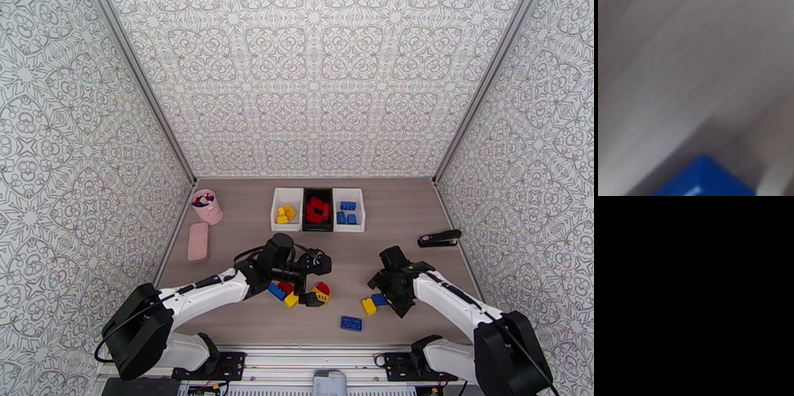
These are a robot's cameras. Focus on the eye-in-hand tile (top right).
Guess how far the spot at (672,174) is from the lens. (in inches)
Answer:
3.6 inches
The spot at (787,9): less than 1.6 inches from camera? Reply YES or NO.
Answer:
NO
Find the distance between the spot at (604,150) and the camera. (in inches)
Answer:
3.6 inches
